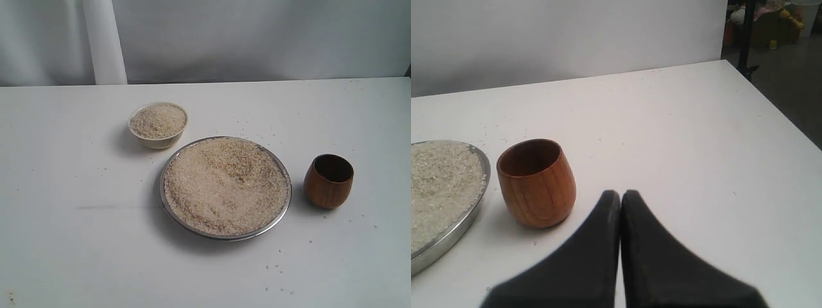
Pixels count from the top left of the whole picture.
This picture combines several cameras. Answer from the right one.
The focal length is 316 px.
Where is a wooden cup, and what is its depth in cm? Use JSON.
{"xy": [537, 183], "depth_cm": 30.8}
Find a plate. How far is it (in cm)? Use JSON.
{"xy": [451, 239], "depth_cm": 32.6}
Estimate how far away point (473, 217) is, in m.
0.365
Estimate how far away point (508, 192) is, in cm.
31.4
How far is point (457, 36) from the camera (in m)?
0.676
